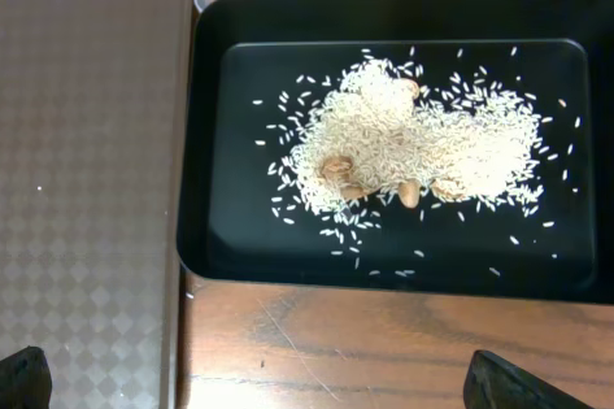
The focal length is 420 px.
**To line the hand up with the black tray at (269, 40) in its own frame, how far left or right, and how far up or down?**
Right: 0.011 m; up: 0.071 m

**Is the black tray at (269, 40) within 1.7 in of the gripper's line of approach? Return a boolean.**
False

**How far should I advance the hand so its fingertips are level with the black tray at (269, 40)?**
0.266 m

